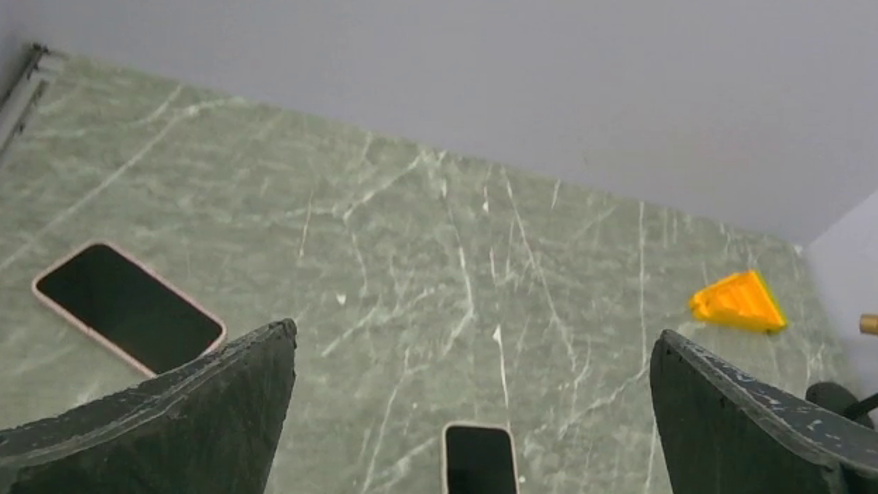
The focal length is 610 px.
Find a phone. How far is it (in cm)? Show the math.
Location: (97, 289)
Edge pixels: (103, 344), (154, 273)
Apparent size = sqrt((154 - 103)^2 + (344 - 273)^2) = 87 px
Real size: about 7.6 cm
Depth = focal length * real size / apparent size = 610 * 7.6 / 87 = 53.3 cm
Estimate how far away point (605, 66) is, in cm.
75.6
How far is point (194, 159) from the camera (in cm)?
66.0
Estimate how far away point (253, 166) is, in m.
0.69
